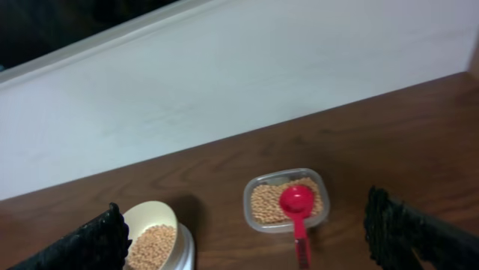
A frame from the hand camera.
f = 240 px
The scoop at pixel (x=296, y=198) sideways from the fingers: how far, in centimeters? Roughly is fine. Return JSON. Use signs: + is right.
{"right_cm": 11}

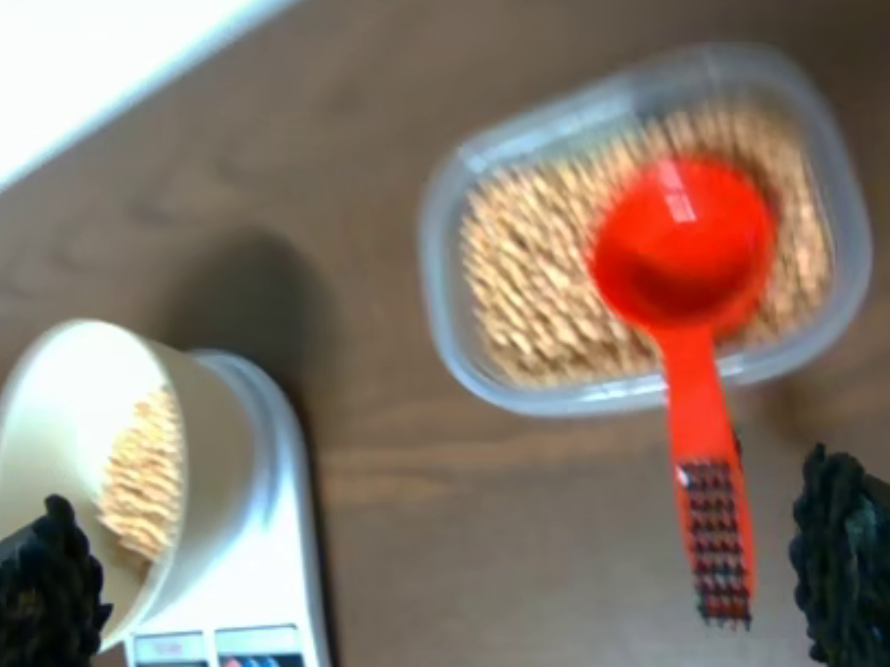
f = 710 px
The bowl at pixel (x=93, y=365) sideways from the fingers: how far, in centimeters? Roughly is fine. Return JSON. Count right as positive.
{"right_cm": -19}

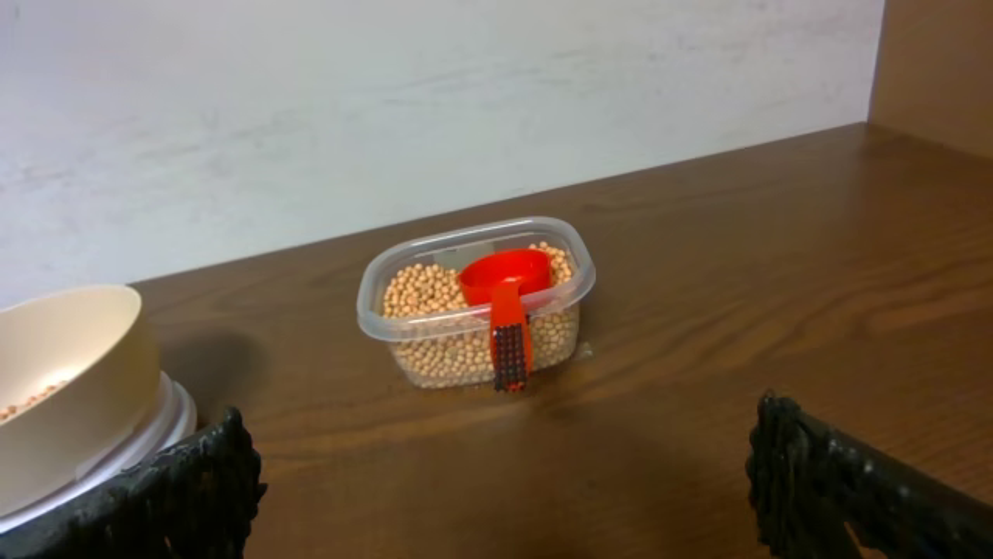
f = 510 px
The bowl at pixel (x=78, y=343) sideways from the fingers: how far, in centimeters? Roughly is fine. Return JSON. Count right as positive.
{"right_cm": -30}

